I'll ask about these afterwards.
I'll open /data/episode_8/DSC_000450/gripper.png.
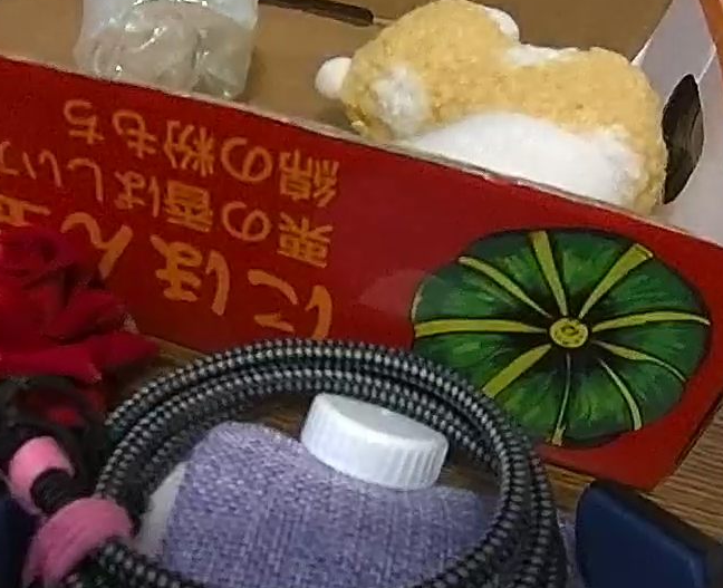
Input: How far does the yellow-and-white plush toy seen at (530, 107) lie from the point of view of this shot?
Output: Around 20.7 cm
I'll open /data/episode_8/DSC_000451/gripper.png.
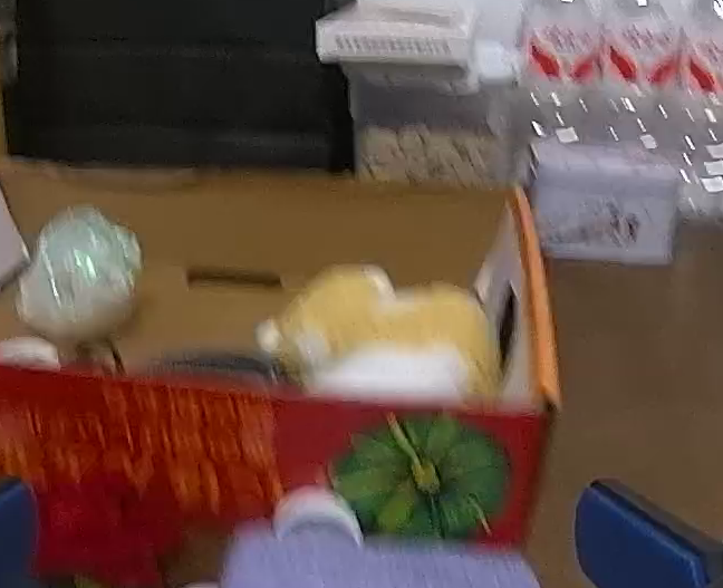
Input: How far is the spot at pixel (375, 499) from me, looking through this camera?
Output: Around 27.6 cm
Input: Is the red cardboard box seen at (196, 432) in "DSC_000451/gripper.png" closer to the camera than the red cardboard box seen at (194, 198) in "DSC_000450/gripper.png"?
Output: No
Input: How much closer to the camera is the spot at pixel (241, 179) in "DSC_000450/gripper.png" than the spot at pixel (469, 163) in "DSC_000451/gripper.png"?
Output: 40.1 cm
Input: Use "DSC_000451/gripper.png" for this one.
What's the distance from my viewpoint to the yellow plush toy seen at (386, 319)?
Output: Around 34.0 cm
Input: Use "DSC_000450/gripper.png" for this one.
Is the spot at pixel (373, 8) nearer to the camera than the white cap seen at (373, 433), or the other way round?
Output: The white cap seen at (373, 433)
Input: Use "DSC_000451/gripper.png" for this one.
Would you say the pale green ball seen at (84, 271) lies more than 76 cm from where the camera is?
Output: No
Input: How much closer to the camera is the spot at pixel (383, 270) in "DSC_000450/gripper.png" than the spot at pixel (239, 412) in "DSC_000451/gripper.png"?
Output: 10.3 cm
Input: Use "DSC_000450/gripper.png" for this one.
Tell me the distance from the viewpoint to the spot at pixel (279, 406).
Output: Around 17.3 cm
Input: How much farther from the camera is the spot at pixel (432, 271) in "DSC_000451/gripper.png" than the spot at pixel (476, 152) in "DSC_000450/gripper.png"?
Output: 29.3 cm
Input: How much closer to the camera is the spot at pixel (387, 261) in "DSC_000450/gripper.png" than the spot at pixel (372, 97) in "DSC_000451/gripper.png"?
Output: 39.7 cm
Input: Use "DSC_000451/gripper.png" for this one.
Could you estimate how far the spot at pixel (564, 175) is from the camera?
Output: Around 54.9 cm
